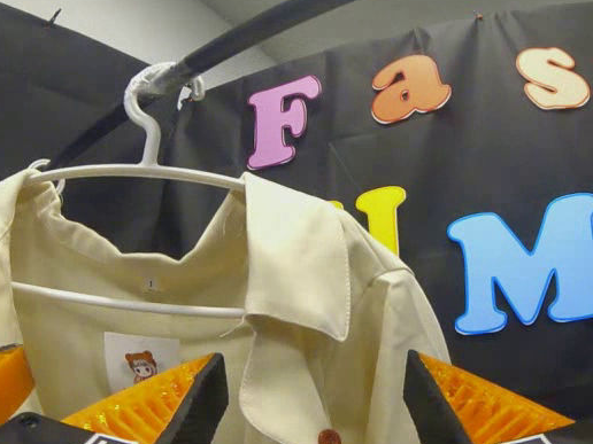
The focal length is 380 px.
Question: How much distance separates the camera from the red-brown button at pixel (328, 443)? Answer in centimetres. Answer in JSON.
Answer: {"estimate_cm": 14.1}

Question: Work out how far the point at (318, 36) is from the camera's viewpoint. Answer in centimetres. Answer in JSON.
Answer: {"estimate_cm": 239.3}

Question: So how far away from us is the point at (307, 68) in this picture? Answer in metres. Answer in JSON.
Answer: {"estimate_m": 1.119}

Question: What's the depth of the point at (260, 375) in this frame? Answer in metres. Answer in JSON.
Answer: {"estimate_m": 0.154}

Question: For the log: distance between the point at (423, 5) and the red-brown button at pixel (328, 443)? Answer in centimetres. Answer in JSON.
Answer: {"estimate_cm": 266.2}

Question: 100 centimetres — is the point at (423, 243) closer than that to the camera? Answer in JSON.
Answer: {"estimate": true}

